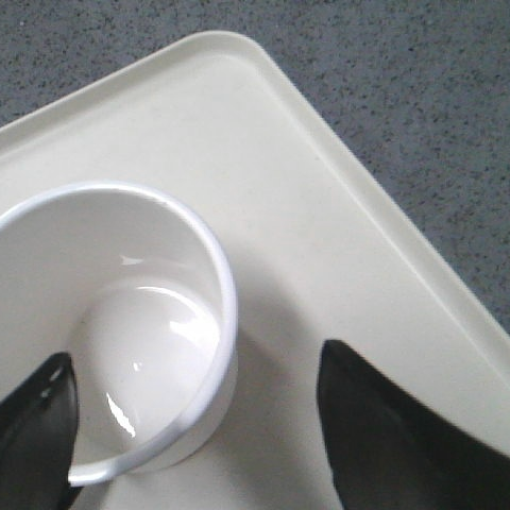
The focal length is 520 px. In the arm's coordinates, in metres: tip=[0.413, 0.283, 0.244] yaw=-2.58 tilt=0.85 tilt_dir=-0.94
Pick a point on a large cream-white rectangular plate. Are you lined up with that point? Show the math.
Large cream-white rectangular plate: at (203, 122)
Where the gripper would land, going straight down: (217, 416)
Gap right in the picture ≈ -0.006 m
Gap up in the picture ≈ 0.173 m
Picture right, in the arm's axes = (cos(yaw), sin(yaw)) = (cos(-2.58), sin(-2.58)) = (-0.846, -0.533)
Picture up, in the arm's axes = (-sin(yaw), cos(yaw)) = (0.533, -0.846)
Move = gap right × picture right + gap up × picture up = -0.006 × (-0.846, -0.533) + 0.173 × (0.533, -0.846) = (0.097, -0.143) m
New position = tip + move = (0.413, 0.283) + (0.097, -0.143) = (0.510, 0.140) m
Length of the move = √(0.097² + (-0.143)²) = 0.173 m
Lined up (within 0.02 m)? 0.173 ≥ 0.02, so no
